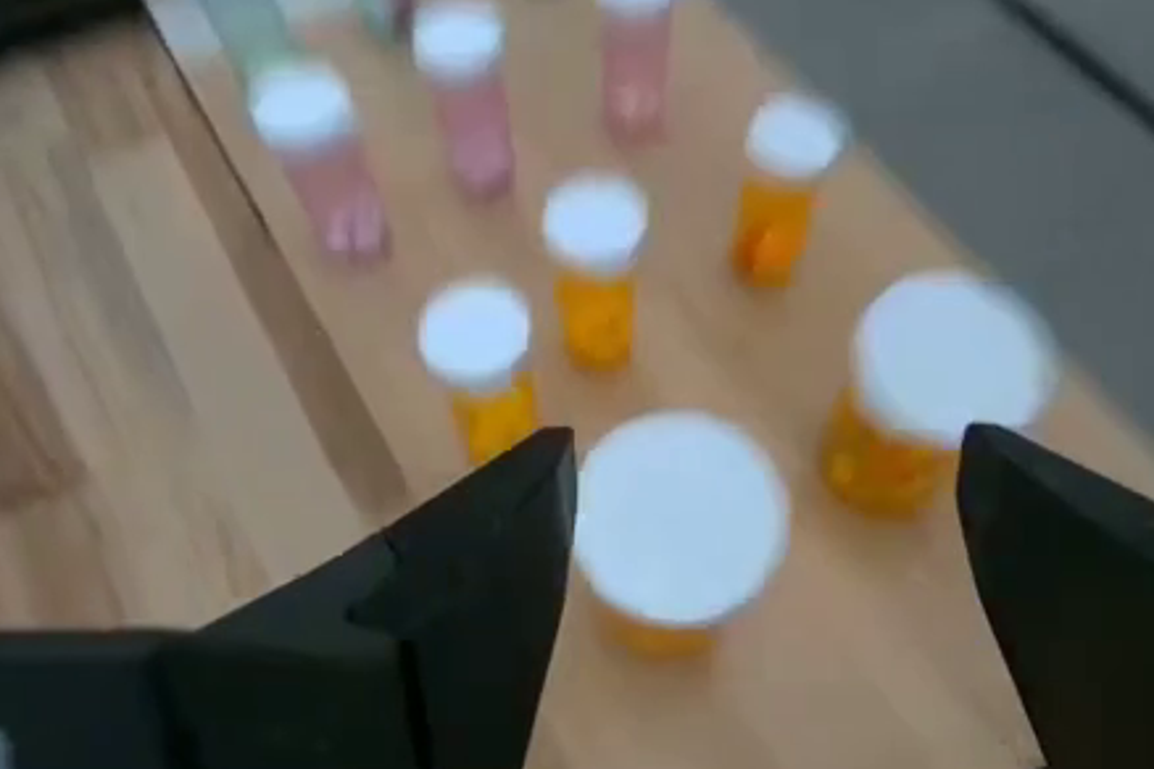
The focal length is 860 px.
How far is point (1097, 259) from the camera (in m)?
1.536
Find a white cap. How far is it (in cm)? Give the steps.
Location: (683, 522)
Edges: (681, 412), (681, 625)
Size in pixels = 625 − 412 = 213 px
Actual size ≈ 4.6 cm
Depth = focal length × actual size ÷ size in pixels = 860 × 4.6 ÷ 213 = 18.6 cm
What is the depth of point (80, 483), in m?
0.377
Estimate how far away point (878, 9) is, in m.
1.831
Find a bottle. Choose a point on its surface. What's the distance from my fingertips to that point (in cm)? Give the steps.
Where the fingertips would meet: at (772, 462), depth ≈ 10.9 cm
Bottle: at (301, 98), depth ≈ 23.1 cm
Ahead = object depth − fingertip depth = 23.1 − 10.9 = 12.2 cm
Right of the fingertips ≈ -11.6 cm
Down from the fingertips ≈ -7.8 cm
Distance = √(ahead² + right² + down²) = √(12.2² + (-11.6)² + (-7.8)²) = 18.6 cm
